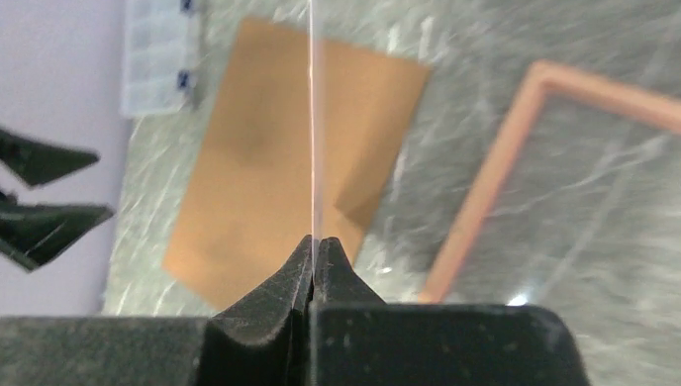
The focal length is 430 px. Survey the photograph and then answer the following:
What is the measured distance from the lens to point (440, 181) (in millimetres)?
468

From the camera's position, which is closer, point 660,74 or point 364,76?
point 660,74

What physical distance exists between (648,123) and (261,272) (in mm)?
462

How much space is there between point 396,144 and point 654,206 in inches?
9.89

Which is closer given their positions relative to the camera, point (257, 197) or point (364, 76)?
point (364, 76)

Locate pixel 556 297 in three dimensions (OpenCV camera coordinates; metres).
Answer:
(0.206, 0.099, 0.408)

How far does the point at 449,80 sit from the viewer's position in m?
0.47

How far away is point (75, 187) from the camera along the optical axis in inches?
27.66

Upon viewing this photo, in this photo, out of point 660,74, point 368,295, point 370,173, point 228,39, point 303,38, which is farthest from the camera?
point 228,39

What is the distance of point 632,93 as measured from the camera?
372 mm

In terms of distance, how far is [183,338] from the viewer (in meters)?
0.03

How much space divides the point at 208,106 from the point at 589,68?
1.642 ft

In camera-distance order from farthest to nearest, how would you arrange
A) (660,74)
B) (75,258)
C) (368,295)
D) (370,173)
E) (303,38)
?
(75,258), (303,38), (370,173), (660,74), (368,295)

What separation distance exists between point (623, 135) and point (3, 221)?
1.790 feet

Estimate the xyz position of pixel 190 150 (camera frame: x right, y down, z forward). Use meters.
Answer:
(-0.233, -0.066, 0.665)

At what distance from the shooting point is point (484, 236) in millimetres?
443

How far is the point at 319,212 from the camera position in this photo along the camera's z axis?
0.53m

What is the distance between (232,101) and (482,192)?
37.7cm

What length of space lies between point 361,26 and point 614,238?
35.8cm

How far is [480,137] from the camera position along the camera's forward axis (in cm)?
44.9

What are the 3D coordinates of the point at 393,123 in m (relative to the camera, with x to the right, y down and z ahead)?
(0.061, -0.080, 0.495)

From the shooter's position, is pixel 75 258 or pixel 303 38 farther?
pixel 75 258

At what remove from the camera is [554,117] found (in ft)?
1.36
